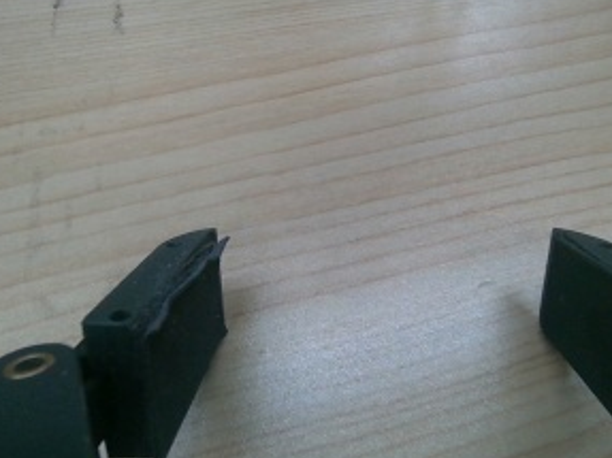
In this image, the depth of point (x=440, y=231) is roughly 11.8 cm.
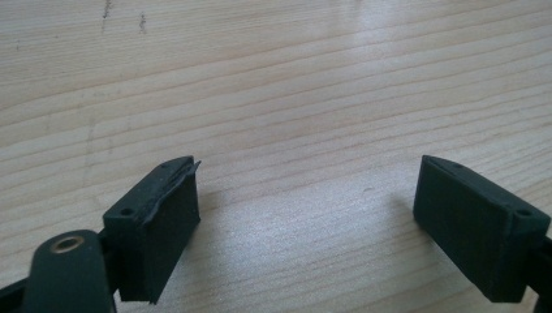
In this image, the depth of point (x=310, y=102) is roughly 13.0 cm.
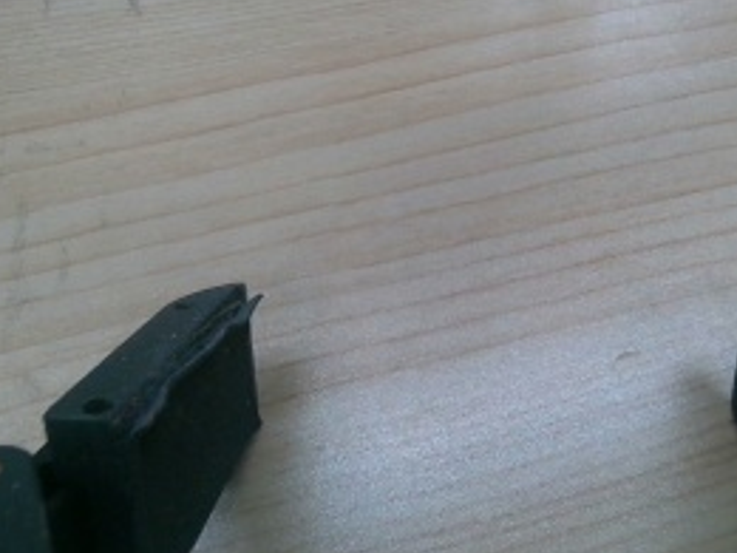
In this image, the depth of point (x=386, y=4) is roughly 15.4 cm.
